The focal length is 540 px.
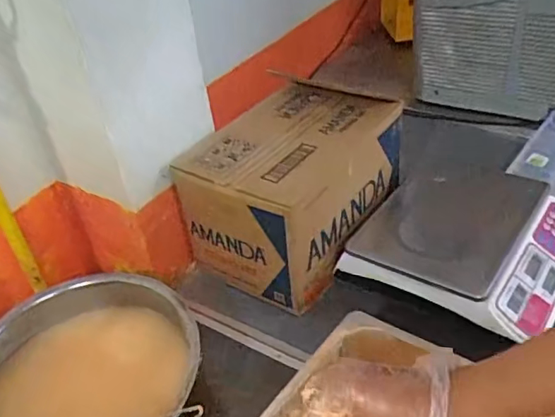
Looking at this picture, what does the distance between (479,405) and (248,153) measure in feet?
1.826

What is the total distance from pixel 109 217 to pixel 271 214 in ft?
1.207

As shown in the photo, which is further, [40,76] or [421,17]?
[421,17]

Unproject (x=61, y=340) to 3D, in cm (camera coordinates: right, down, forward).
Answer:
(-32.3, 19.7, 81.2)

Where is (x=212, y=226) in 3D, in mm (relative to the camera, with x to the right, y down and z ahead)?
(-108, 30, 912)

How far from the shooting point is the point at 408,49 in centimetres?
184.5

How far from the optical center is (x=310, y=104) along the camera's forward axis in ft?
3.323

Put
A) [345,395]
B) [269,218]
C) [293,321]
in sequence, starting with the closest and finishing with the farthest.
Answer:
[345,395]
[269,218]
[293,321]

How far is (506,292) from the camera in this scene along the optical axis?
810 mm

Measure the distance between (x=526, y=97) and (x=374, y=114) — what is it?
1.607 feet

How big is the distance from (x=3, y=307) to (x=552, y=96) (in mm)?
1211

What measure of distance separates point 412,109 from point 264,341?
0.799 m

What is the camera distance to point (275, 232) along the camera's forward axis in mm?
823

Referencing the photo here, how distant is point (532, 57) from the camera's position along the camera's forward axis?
4.023 feet

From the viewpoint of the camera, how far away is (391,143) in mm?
1004

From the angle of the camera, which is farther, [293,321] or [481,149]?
[481,149]

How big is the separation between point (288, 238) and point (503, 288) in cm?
33.0

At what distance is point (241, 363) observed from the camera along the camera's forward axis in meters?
0.867

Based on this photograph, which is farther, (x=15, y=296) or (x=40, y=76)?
(x=15, y=296)

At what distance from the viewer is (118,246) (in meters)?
1.037

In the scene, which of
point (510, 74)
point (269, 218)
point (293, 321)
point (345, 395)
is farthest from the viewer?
point (510, 74)

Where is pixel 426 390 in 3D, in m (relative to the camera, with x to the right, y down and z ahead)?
(0.137, 0.166, 0.497)

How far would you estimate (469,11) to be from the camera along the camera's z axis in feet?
4.042
